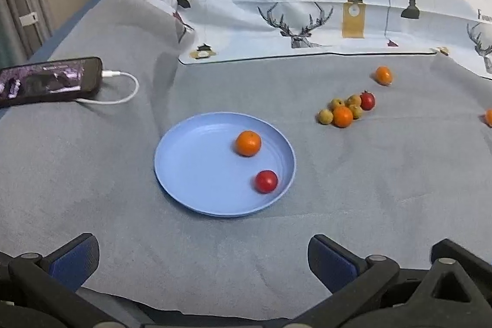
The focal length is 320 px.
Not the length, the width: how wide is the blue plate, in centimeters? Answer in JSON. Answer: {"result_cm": 19.5}
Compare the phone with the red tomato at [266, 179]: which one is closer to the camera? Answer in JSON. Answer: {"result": "phone"}
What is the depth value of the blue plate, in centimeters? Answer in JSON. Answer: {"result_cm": 45.7}
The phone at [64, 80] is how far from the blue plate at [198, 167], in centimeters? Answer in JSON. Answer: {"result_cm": 21.9}
